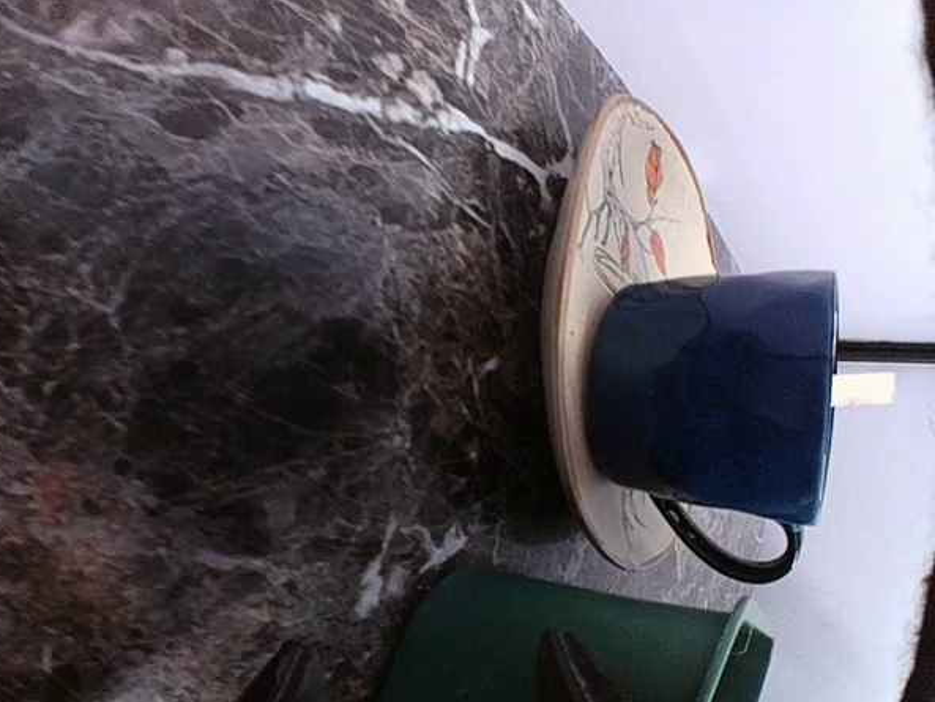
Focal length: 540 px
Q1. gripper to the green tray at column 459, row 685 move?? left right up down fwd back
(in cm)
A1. 0.8 cm to the right, 3.2 cm down and 1.5 cm forward

